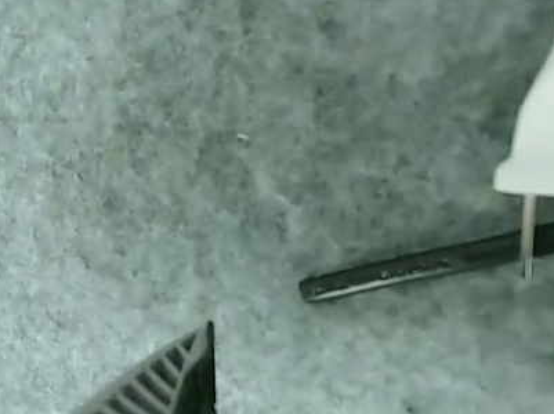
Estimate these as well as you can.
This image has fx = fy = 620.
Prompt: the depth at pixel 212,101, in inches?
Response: The camera is 5.2 inches from pixel 212,101.

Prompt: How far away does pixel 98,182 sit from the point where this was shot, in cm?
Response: I'd say 15.0 centimeters.

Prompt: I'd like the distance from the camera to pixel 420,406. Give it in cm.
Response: It's 13.0 centimeters away.

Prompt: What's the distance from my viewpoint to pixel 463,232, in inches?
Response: I'd estimate 4.6 inches.

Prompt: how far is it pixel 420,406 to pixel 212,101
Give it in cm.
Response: About 7.8 centimeters, straight-line.

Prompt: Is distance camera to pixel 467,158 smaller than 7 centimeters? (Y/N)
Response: N

